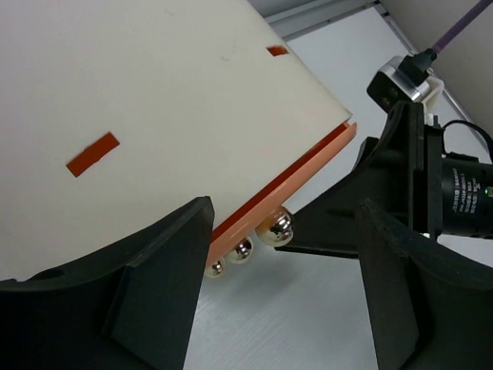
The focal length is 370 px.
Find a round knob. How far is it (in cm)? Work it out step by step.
Position in the image: (275, 231)
Edge pixels: (265, 242), (290, 217)
Size in pixels = √((290 - 265)² + (242 - 217)²) = 35 px
Physical size ≈ 2.0 cm
Distance = focal length · physical size / size in pixels = 370 · 2.0 / 35 = 21.1 cm
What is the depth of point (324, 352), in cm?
40.2
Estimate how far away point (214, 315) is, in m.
0.370
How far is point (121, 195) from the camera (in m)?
0.156
